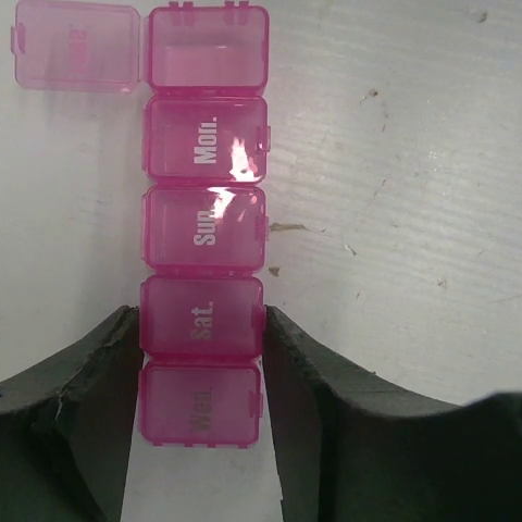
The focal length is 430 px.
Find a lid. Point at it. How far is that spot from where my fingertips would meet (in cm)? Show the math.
Where the fingertips would meet: at (201, 317), depth ≈ 14.9 cm
Lid: at (72, 46), depth ≈ 13.5 cm
Ahead = object depth - fingertip depth = 13.5 - 14.9 = -1.4 cm
Right of the fingertips ≈ -4.1 cm
Down from the fingertips ≈ -8.8 cm
Straight-line distance = √(ahead² + right² + down²) = √((-1.4)² + (-4.1)² + (-8.8)²) = 9.8 cm
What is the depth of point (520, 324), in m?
0.15
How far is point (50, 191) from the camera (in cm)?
16.6
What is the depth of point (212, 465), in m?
0.17
